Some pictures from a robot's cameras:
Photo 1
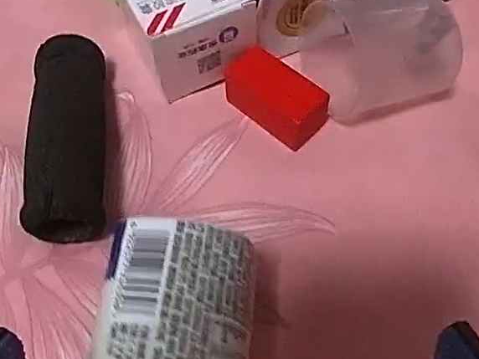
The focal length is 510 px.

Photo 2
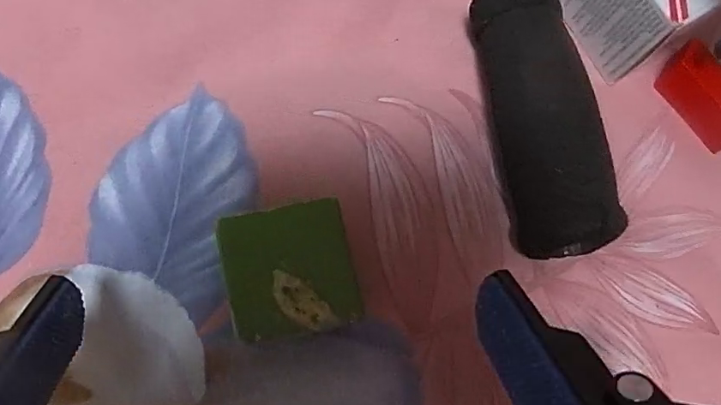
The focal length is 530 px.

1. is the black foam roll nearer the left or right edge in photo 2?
Right
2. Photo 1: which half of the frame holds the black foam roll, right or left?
Left
